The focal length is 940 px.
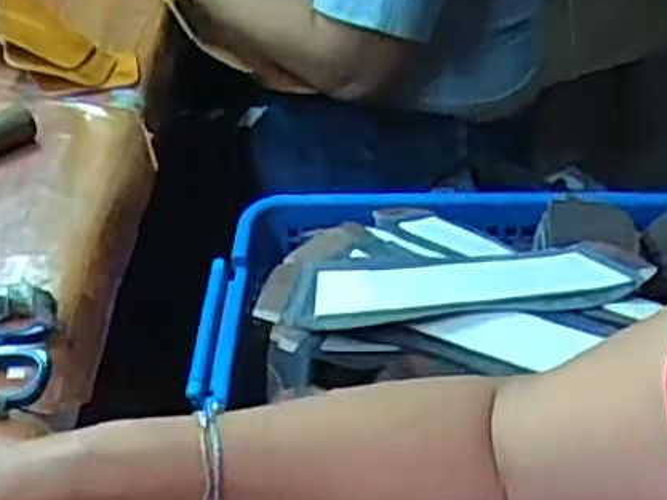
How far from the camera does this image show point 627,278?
67.3cm

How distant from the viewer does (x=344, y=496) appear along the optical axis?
42.5 cm

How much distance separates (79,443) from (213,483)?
6.0 centimetres

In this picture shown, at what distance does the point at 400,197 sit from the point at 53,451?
0.469m

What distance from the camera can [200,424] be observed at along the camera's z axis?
399 millimetres

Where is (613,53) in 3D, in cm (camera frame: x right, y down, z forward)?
(50.8, -36.0, 180.7)

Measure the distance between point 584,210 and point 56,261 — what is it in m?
0.399

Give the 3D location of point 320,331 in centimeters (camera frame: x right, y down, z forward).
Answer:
(-0.9, 5.4, 62.9)

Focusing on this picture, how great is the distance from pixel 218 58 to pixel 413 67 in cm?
18.7

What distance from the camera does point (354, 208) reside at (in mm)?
790

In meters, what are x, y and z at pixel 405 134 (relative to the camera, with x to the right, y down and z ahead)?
(0.070, -0.114, 0.948)

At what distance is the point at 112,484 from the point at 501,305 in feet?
1.100

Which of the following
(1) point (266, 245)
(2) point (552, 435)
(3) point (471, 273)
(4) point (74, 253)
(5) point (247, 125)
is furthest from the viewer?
(5) point (247, 125)

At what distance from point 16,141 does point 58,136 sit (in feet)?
0.103

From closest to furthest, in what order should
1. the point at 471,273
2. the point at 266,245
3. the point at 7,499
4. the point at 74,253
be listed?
the point at 7,499 < the point at 74,253 < the point at 471,273 < the point at 266,245

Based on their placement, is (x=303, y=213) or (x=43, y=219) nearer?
(x=43, y=219)

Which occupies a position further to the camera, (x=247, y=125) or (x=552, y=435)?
(x=247, y=125)

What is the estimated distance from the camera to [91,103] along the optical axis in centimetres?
71.5

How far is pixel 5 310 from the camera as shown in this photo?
1.728 ft

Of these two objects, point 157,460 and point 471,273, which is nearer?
point 157,460

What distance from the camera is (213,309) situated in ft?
2.369

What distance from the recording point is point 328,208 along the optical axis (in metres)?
0.794

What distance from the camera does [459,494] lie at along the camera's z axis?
1.445 ft
